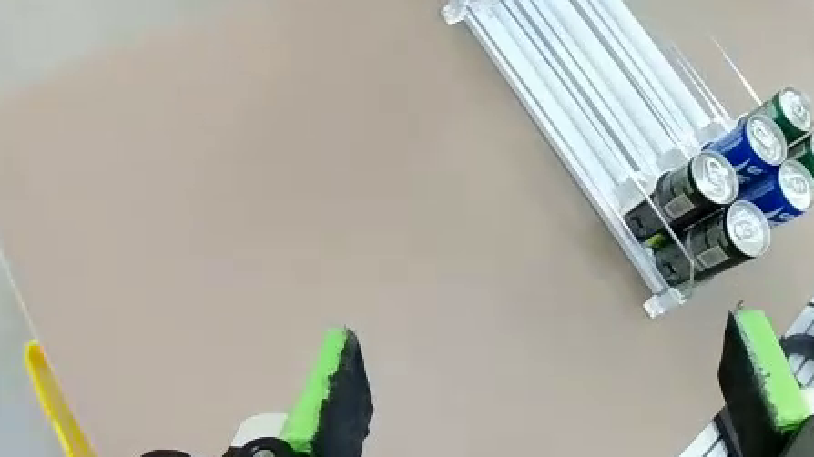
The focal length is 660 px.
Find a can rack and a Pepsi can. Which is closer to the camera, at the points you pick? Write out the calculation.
Can rack: at (618, 101), depth ≈ 72.2 cm
Pepsi can: at (752, 146), depth ≈ 57.6 cm
Compare the depths: 57.6 < 72.2
Closer: Pepsi can
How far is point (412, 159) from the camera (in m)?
0.598
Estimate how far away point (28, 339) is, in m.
1.105
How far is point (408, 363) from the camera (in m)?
0.522
